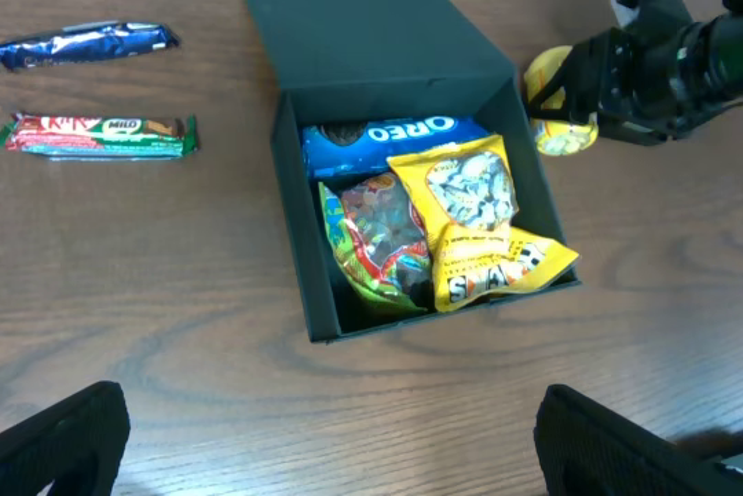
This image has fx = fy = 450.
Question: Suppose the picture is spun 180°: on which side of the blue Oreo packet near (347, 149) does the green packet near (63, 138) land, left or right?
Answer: right

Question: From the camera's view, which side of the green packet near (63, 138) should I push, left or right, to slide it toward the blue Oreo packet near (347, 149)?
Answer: left

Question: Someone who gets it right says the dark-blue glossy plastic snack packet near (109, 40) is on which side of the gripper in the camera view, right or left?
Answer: left

